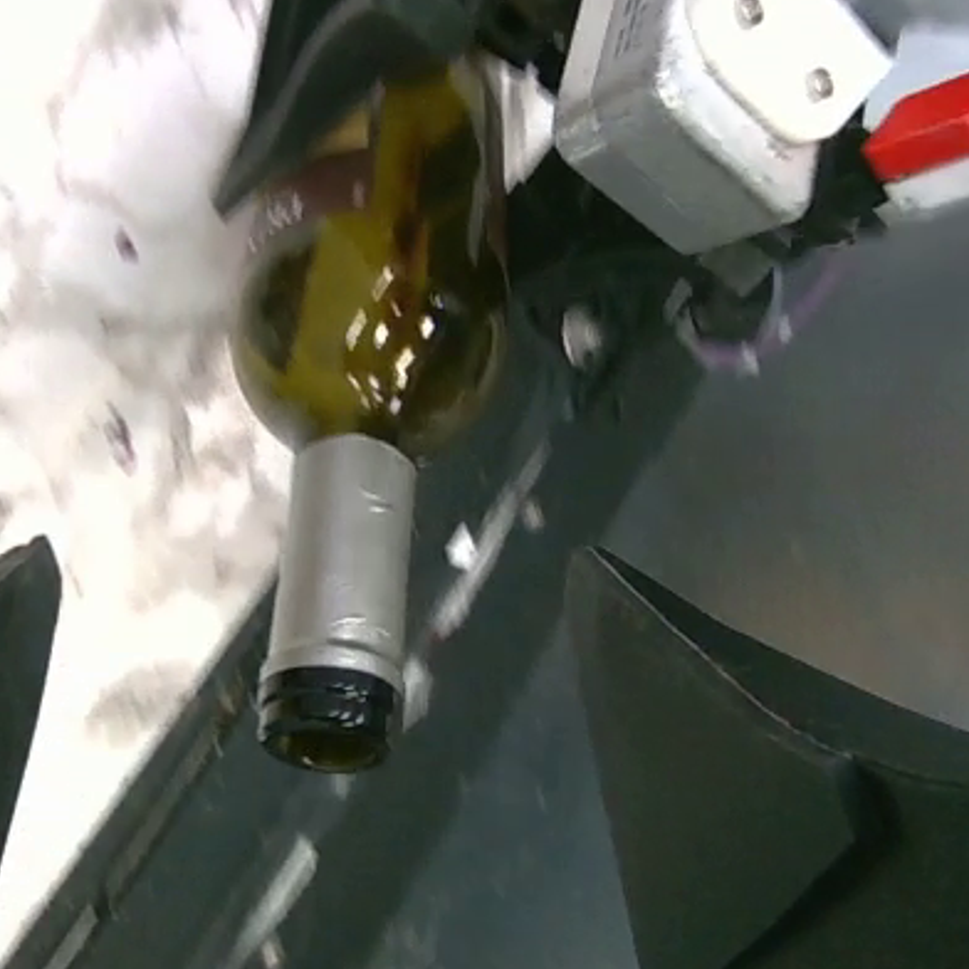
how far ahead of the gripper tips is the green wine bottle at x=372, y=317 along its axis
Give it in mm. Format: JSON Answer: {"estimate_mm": 89}
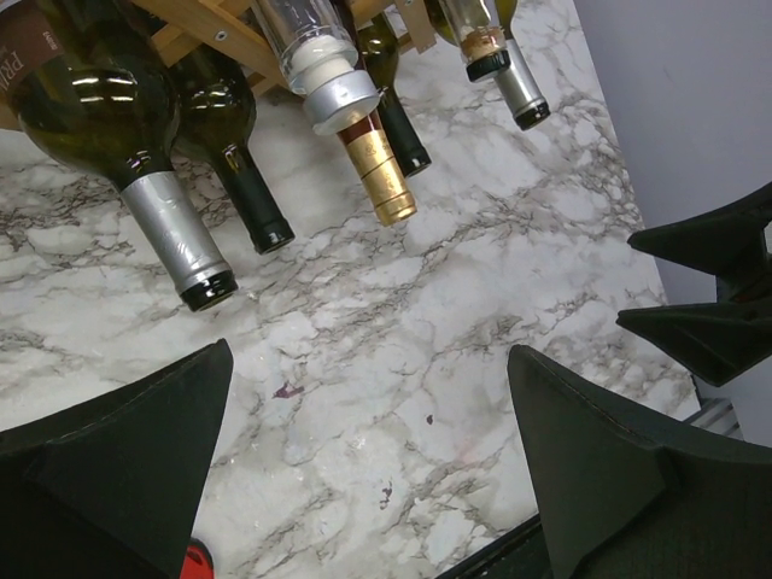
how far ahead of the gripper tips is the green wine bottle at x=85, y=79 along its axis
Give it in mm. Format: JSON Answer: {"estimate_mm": 127}
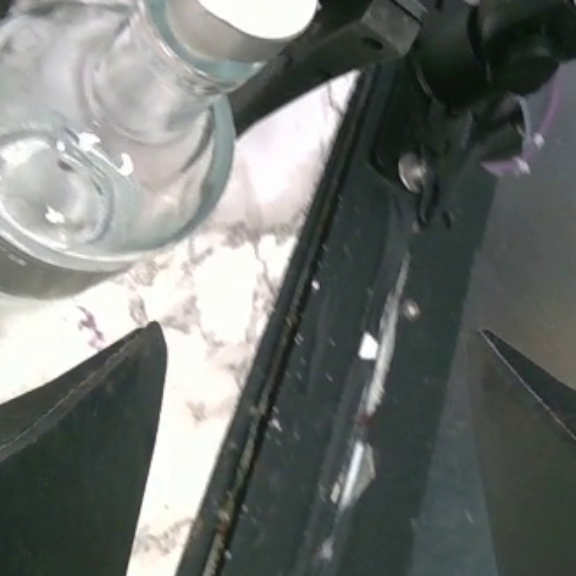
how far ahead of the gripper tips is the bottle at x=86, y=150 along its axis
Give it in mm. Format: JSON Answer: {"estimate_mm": 75}
